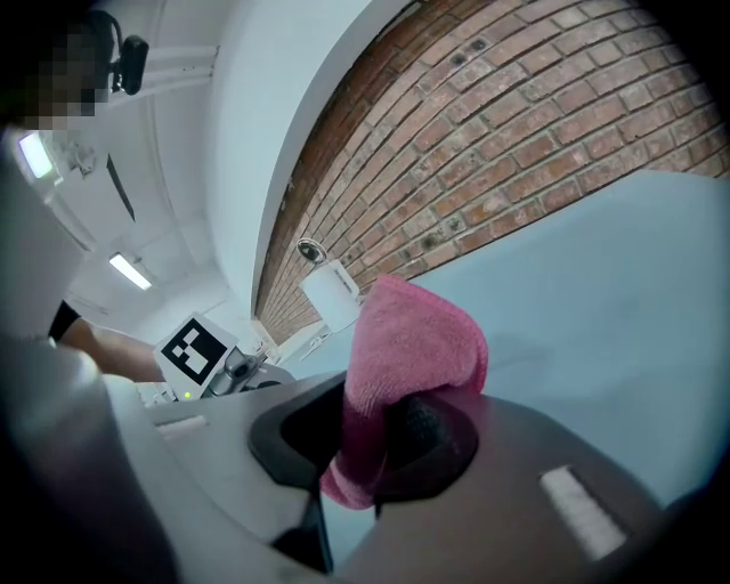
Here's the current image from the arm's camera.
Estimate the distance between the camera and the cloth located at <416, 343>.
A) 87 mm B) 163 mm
A)

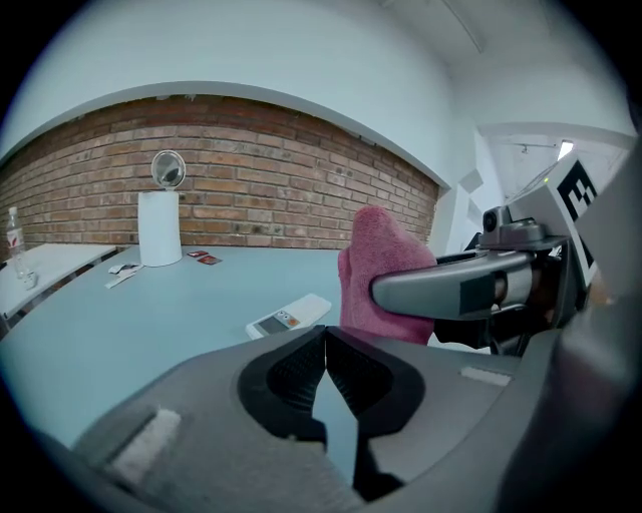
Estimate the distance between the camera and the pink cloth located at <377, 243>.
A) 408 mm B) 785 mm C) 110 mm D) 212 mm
C)

